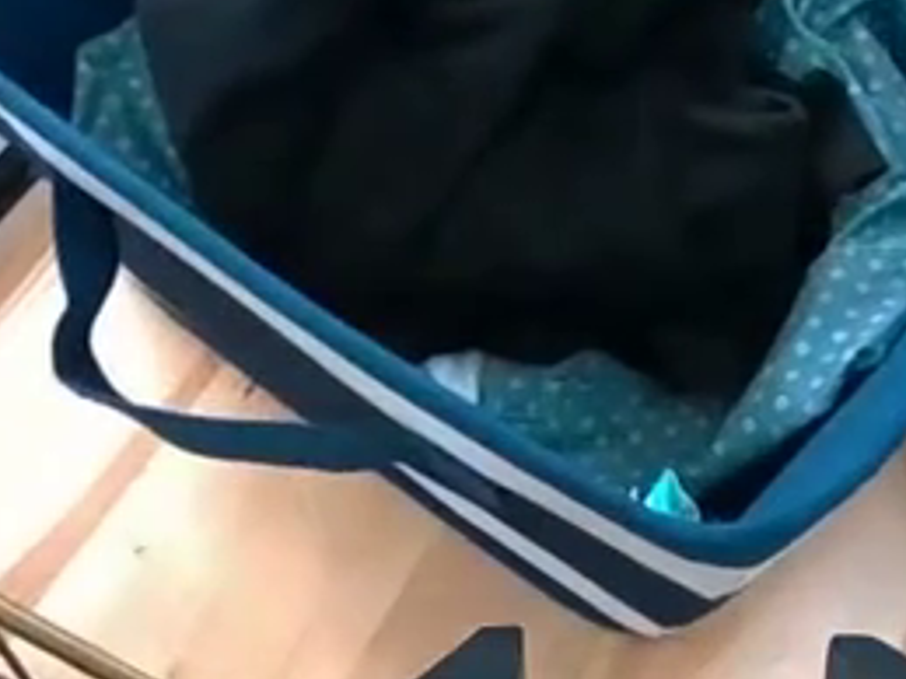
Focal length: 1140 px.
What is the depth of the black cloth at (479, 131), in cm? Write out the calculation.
Physical size ≈ 18.0 cm
Endpoints: (173, 131), (858, 131)
Size in pixels = 858 - 173 = 685 px
Distance from the camera = focal length * physical size / size in pixels = 1140 * 18.0 / 685 = 30.0 cm
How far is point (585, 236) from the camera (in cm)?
29.2
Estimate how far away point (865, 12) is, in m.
0.334
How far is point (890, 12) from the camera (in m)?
0.338
